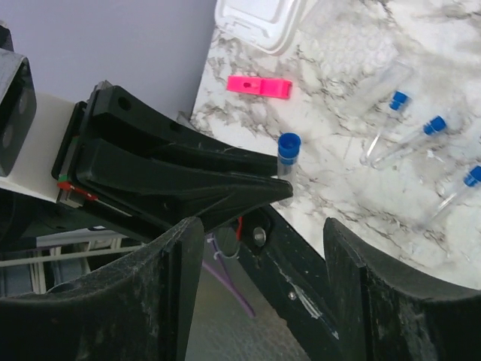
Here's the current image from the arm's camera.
If the blue cap seen at (479,174) is struck on the side facing away from the white lid seen at (257,20), which way does it get knocked from the camera's view, right or left? Return JSON.

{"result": "left"}

Were the photo printed and hung upside down on a wall, which of the blue cap seen at (479,174) or the white lid seen at (257,20) would be seen nearer the floor? Return JSON.

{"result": "the white lid"}

A horizontal line sweeps up the photo from the bottom edge. Which of the white lid seen at (257,20) or the blue cap seen at (479,174) does it touch first? Return JSON.

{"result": "the blue cap"}

If the wrist camera were aimed at the blue cap seen at (479,174), which way should it pan to aim at the white lid seen at (257,20), left or right? Return JSON.

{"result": "left"}

